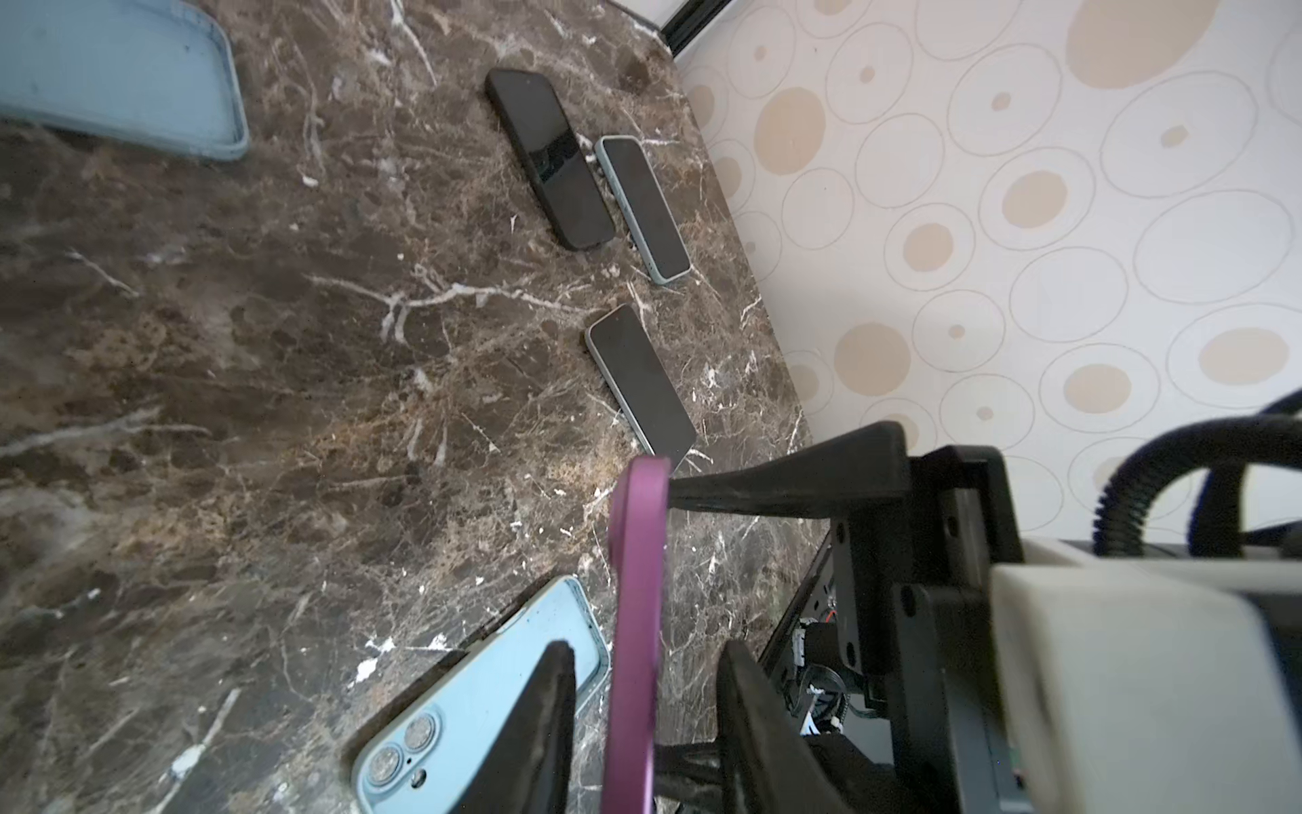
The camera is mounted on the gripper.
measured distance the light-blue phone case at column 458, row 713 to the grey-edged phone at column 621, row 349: 27.1cm
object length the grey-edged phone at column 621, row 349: 14.4cm
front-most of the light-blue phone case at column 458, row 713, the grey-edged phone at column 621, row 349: the light-blue phone case
